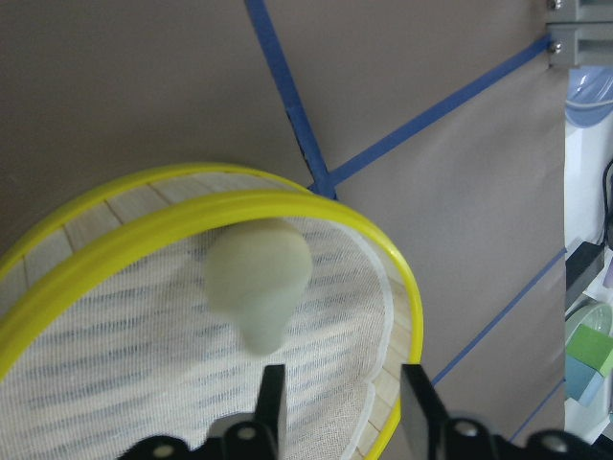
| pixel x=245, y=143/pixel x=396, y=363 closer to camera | Pixel x=245, y=143. |
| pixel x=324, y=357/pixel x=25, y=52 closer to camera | Pixel x=25, y=52. |
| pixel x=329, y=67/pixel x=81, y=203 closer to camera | Pixel x=81, y=203. |
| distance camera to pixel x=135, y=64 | 18.2 cm. |
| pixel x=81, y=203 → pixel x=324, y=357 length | 15.9 cm. |
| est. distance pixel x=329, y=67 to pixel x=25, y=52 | 13.6 cm. |
